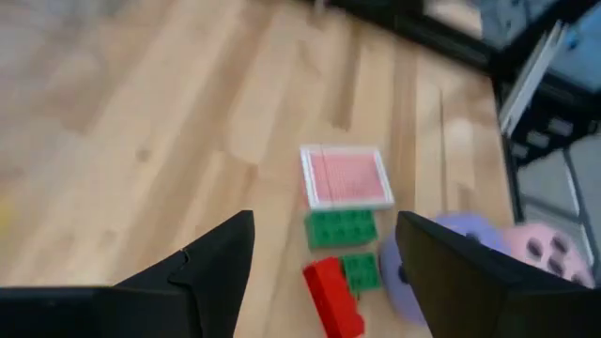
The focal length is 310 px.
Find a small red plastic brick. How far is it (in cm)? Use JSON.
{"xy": [324, 277], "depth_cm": 24.4}
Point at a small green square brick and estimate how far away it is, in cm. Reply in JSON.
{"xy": [360, 264], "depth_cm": 26.6}
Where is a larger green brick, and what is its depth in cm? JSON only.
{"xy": [339, 229], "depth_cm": 27.5}
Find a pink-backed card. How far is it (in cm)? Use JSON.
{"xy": [347, 184], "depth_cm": 30.3}
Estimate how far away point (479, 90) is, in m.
0.474
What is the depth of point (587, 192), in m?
1.677
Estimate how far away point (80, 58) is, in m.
0.296
